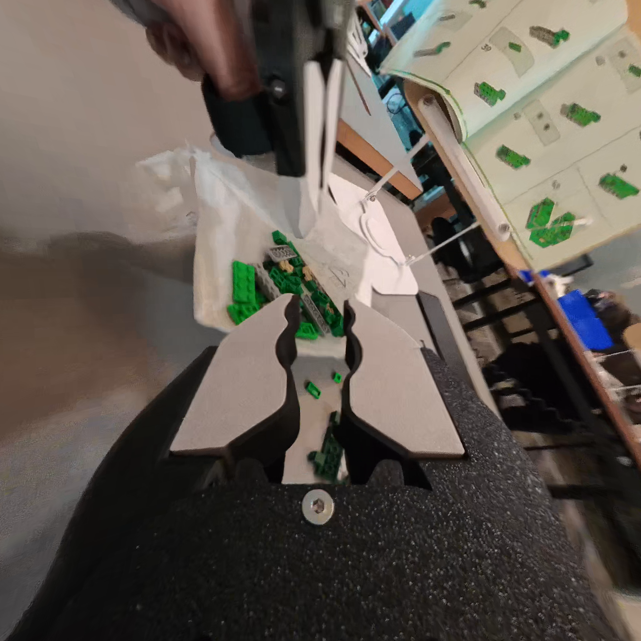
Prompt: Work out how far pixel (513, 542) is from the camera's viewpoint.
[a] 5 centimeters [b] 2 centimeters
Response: a

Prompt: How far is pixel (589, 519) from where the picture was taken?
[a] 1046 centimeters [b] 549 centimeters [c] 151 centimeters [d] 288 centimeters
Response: d

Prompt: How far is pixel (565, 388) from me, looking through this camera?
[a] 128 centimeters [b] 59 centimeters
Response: a

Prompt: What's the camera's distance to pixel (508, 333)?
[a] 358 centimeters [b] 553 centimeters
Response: a

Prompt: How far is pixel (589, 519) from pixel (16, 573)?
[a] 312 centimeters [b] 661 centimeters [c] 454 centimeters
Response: c

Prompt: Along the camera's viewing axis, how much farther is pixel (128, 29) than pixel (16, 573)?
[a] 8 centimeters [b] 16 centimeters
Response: b

